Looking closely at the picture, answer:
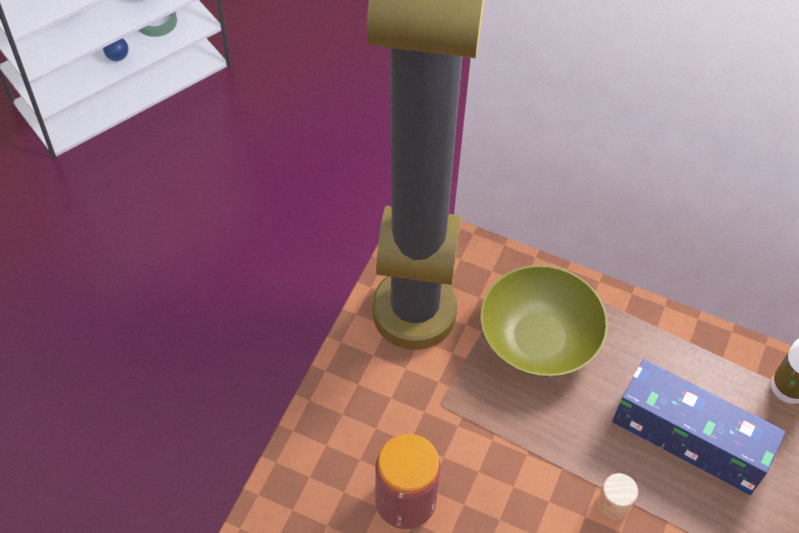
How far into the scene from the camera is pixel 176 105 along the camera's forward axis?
2954 mm

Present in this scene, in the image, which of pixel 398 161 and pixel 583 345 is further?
pixel 583 345

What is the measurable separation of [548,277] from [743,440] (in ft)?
1.15

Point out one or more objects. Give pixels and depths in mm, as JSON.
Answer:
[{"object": "bowl", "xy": [543, 321], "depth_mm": 1672}, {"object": "box", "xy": [698, 426], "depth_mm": 1510}]

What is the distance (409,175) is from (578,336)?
474 millimetres

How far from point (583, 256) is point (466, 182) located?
0.26m

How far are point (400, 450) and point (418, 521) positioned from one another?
0.12 m

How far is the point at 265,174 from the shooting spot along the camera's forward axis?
284.6 cm

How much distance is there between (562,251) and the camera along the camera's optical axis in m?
2.25

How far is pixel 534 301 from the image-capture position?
168.3 cm

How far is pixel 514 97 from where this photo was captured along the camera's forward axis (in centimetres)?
195.5

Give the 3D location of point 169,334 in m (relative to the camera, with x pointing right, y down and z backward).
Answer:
(-0.508, 0.150, -2.606)

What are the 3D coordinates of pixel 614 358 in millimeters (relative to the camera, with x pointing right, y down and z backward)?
(300, 128, -1647)

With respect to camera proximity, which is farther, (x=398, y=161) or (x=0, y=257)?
(x=0, y=257)

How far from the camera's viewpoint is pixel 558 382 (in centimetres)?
162.5

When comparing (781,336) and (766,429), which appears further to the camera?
(781,336)

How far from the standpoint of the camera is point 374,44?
1062 millimetres

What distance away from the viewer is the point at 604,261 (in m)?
2.21
